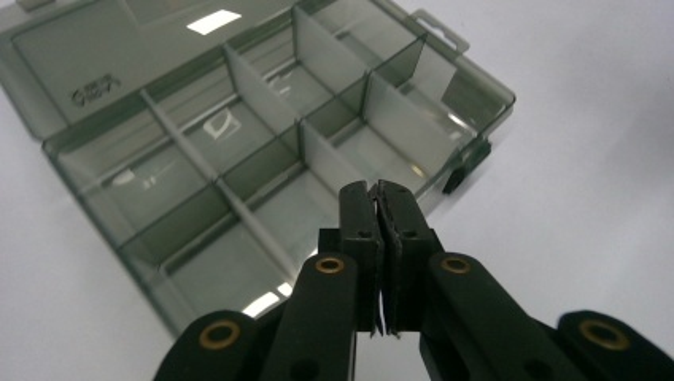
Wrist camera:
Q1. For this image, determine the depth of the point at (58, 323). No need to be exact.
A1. 16 cm

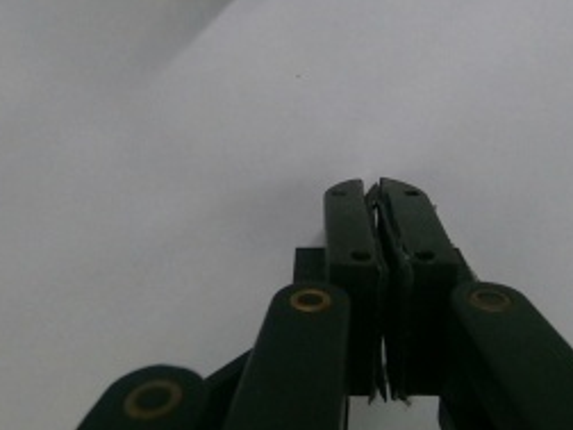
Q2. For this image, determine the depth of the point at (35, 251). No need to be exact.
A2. 11 cm

